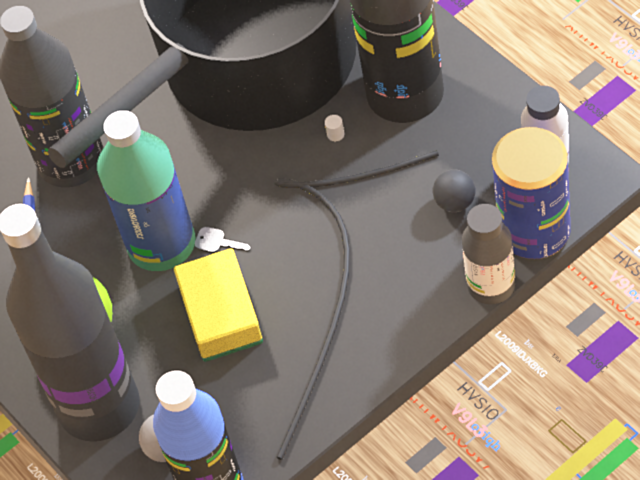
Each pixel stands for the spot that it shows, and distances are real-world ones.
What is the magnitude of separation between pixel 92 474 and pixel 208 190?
1.022ft

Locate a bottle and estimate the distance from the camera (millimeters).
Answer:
(67,333), 1707 millimeters

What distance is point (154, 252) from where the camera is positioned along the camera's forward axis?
6.307 feet

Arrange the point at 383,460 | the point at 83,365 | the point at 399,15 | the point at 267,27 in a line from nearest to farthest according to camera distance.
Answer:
the point at 83,365
the point at 399,15
the point at 267,27
the point at 383,460

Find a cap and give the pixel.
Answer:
(334, 128)

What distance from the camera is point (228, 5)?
6.925 ft

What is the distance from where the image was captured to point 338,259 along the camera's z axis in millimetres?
1932

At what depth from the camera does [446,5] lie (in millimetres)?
2894

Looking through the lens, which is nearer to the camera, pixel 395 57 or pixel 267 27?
pixel 395 57

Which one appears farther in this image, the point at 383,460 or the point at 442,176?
the point at 383,460

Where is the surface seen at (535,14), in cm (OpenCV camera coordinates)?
(29.7, -31.0, 286.6)

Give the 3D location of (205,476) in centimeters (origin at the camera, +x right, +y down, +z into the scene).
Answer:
(-9.6, 19.8, 174.1)

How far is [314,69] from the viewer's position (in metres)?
1.978

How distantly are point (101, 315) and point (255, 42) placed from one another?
1.459 feet

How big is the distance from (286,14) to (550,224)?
398 mm

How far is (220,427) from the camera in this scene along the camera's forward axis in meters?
1.712

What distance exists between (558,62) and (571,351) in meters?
0.451

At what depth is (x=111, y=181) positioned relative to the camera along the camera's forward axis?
1.843 metres

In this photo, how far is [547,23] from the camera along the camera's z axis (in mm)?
2855
